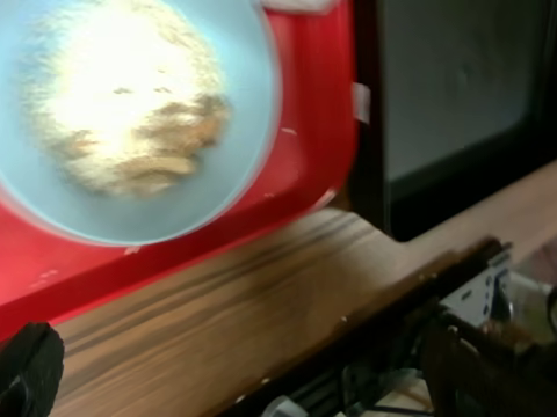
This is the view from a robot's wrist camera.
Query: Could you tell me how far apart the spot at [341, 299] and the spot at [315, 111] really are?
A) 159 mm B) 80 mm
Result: A
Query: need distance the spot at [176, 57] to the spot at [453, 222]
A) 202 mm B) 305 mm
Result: B
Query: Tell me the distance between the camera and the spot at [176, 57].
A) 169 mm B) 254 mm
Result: A
